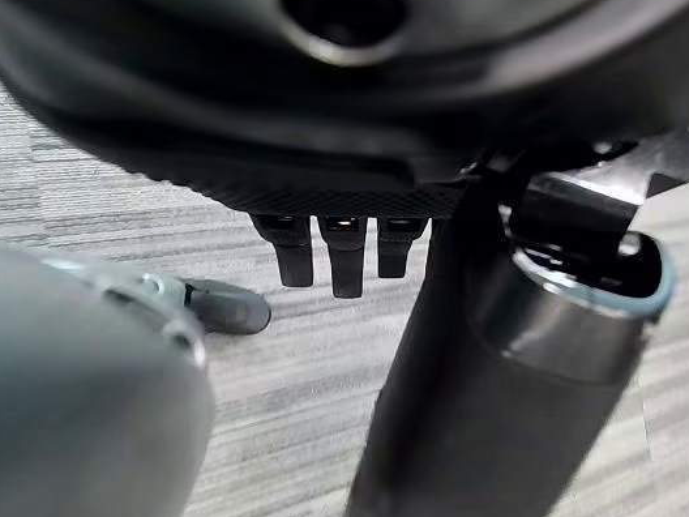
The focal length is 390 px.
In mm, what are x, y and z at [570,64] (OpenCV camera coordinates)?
(28, -24, 47)

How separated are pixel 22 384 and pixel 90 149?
4.72 inches

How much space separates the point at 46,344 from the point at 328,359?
0.43 m

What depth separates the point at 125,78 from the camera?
0.176 ft

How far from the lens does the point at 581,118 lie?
5.3cm

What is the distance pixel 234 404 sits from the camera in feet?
1.76

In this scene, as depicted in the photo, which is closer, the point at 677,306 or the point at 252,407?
the point at 252,407

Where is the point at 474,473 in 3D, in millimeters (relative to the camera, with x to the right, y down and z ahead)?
(22, 37, 64)

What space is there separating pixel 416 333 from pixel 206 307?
464 mm

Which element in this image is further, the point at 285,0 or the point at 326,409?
the point at 326,409

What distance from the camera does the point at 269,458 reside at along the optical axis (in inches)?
21.42

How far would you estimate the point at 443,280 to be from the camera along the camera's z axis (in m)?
0.06

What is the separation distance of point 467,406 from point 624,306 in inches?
1.07

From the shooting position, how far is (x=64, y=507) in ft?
0.49

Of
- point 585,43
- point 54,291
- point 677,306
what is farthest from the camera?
point 677,306

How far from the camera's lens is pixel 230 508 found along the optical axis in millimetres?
529

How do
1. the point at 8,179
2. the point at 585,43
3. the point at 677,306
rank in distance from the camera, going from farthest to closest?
1. the point at 677,306
2. the point at 8,179
3. the point at 585,43

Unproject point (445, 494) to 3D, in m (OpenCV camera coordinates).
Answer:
(0.018, 0.043, 0.067)

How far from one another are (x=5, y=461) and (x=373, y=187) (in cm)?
14.7

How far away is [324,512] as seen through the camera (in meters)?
0.56

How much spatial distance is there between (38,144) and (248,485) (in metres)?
0.50

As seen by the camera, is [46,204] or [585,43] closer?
[585,43]

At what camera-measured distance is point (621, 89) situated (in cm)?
4.9
